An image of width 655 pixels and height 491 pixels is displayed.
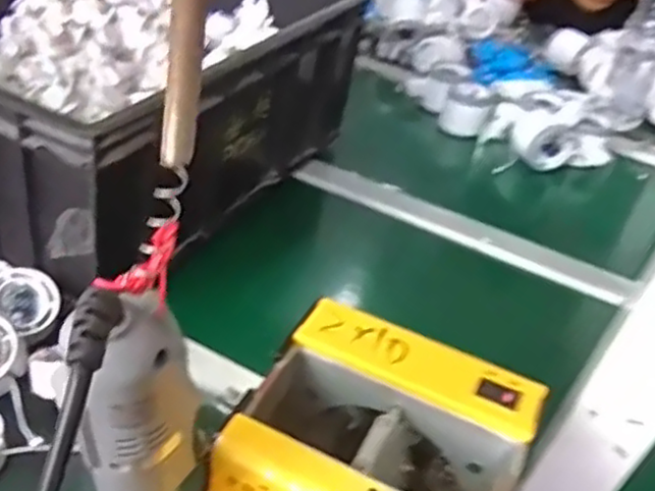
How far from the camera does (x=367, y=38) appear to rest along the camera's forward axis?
1157 millimetres

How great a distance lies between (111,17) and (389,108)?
545 millimetres

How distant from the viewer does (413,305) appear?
956 millimetres

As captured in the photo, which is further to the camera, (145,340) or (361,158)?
(361,158)

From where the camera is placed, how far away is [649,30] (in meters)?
1.021

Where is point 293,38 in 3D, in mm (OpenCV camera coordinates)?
(-33, -186, 678)

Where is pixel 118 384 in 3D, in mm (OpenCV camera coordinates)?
(-60, 40, 199)

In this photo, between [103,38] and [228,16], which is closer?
[103,38]

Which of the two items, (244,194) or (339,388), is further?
(244,194)

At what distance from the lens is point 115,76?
0.719 metres

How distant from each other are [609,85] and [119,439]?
39.61 inches

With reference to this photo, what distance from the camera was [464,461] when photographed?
0.357 meters

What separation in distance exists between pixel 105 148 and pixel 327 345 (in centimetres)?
22.0

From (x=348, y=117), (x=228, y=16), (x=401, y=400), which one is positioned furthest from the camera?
(x=348, y=117)

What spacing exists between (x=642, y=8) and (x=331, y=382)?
85.4 cm

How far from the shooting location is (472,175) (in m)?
0.990

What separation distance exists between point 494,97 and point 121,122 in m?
0.624

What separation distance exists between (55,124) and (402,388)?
28.6 centimetres

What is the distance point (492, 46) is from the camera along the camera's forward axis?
1.186 m

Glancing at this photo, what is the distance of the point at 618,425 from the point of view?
1.249 feet

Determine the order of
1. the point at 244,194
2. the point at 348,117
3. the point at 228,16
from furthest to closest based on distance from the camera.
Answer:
1. the point at 348,117
2. the point at 228,16
3. the point at 244,194

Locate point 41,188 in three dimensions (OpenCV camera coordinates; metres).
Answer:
(-0.204, -0.041, 0.499)

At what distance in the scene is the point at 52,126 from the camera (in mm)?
477
